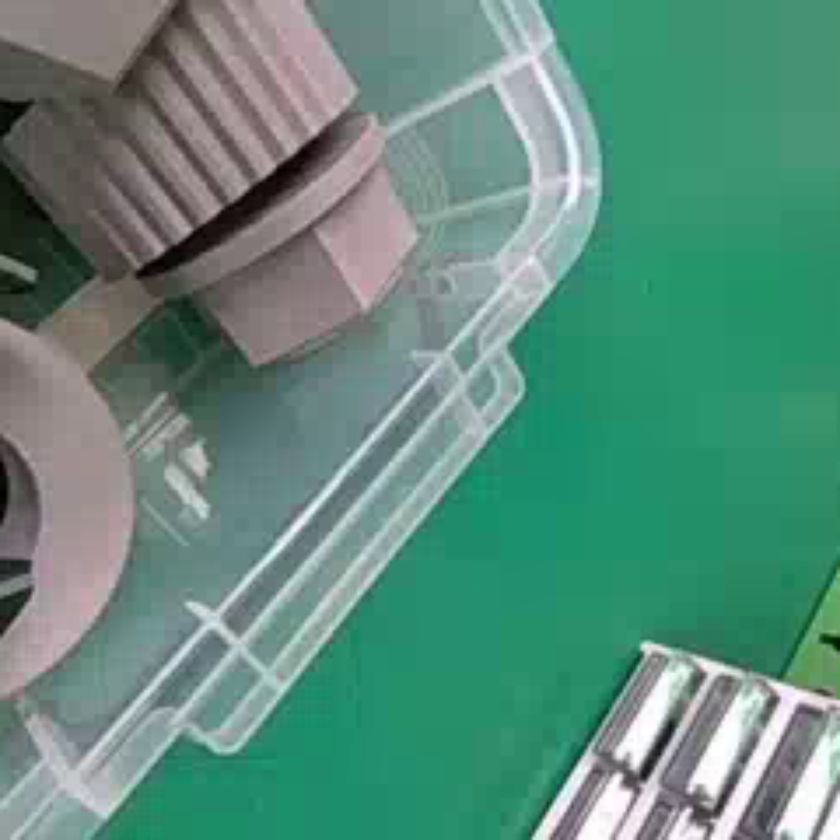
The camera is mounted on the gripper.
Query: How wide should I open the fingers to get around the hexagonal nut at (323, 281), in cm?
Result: Roughly 3.2 centimeters.
